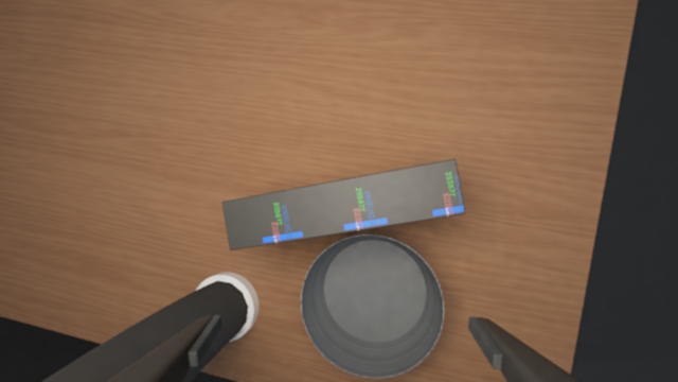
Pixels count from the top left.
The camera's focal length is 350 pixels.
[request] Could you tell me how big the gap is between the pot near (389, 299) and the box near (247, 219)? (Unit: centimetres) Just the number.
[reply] 1.1
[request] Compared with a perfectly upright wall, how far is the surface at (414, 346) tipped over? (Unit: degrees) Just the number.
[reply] 14
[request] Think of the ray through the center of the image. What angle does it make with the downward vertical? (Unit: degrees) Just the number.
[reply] 10
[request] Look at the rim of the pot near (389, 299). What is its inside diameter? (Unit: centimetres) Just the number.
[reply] 15.6
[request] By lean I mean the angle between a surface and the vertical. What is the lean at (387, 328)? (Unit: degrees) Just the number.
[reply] 90
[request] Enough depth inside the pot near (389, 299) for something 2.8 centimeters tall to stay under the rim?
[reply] Yes
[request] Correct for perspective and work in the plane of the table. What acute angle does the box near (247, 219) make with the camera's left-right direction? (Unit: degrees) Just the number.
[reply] 10
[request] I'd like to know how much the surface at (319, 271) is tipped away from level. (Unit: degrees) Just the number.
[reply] 75
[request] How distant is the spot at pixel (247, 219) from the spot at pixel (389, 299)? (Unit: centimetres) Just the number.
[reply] 21.3
